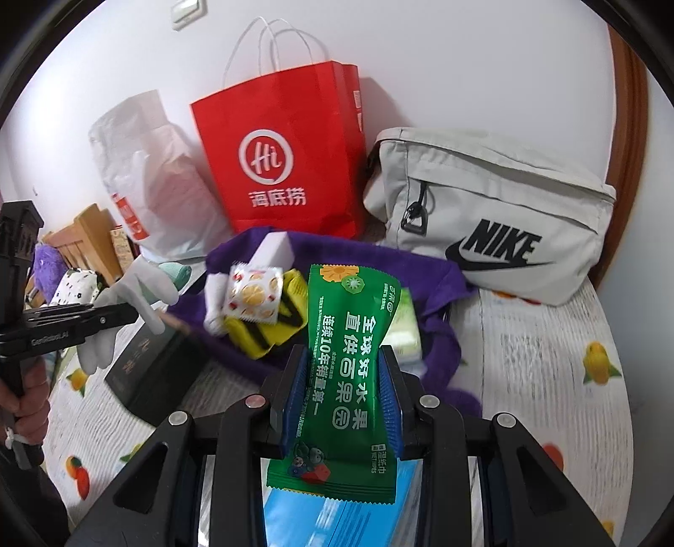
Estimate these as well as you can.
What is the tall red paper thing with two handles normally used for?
Carrying shopping or takeaway food
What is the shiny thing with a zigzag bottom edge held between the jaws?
It is a green snack packet with white Chinese writing on it.
Which is farther out, the spot at pixel [354, 261] or the purple cloth bag at [438, 294]?
the spot at pixel [354, 261]
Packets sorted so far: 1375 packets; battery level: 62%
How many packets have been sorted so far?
1375 packets
Give me the depth of the white block at [276, 250].
about 31.1 cm
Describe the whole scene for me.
A black gripper is holding up a packet above a table covered with a fruit-patterned cloth. Behind it are several bags and a purple cloth holding small items, all set against a white wall. At the left, a person's hand grips a black handheld device.
From this vantage point, how far off is the dark box at [155, 370]?
about 20.1 cm
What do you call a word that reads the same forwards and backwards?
A palindrome
